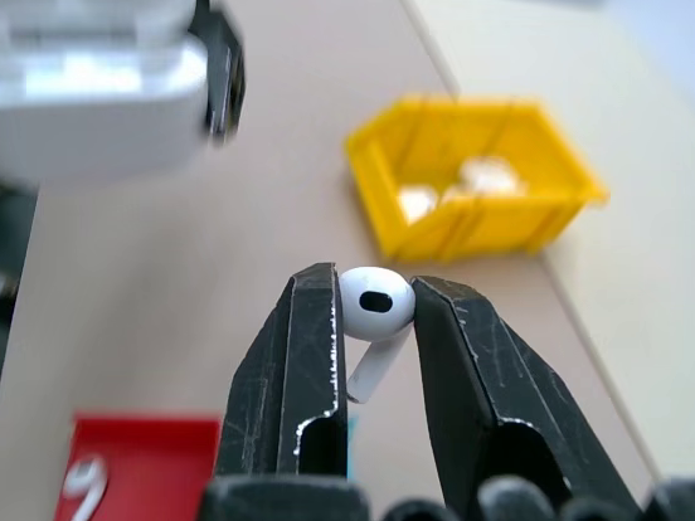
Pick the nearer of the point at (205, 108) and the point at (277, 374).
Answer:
Should be the point at (277, 374).
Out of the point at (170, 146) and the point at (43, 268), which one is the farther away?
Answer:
I'd go with the point at (43, 268).
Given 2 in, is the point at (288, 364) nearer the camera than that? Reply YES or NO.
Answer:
NO
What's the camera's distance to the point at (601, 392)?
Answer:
Estimated at 13.8 in.
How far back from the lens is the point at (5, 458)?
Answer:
Depth: 9.5 in.
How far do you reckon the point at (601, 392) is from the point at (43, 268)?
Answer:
Close to 15.0 in.
